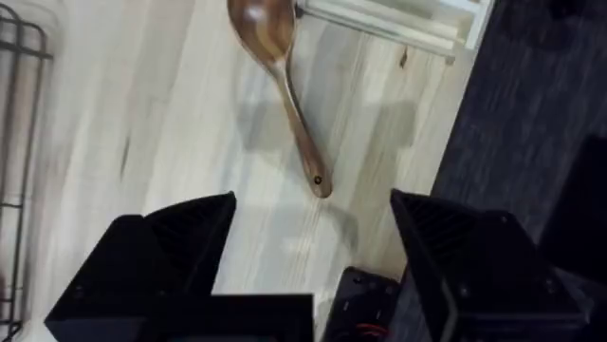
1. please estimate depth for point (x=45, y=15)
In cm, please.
About 37.2 cm
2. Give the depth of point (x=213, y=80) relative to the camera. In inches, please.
About 15.1 in
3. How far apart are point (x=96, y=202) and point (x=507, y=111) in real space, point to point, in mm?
About 1367 mm
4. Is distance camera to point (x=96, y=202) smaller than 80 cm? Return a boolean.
True
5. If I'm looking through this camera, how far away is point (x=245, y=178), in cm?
About 39.6 cm
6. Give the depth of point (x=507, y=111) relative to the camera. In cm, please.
About 130.2 cm
